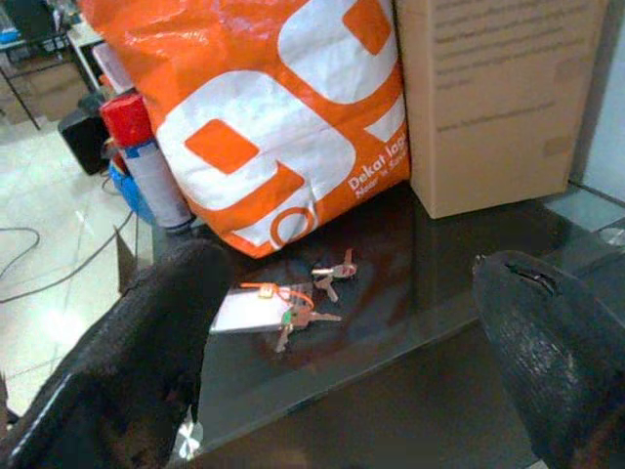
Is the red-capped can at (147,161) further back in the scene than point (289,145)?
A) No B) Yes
B)
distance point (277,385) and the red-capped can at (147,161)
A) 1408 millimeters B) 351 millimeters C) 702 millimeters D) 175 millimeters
B)
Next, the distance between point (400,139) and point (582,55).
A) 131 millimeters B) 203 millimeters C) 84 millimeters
B)
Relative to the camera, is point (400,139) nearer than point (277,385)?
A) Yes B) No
B)
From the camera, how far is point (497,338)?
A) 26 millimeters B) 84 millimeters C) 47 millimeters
B)
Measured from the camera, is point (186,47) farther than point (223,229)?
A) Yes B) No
B)
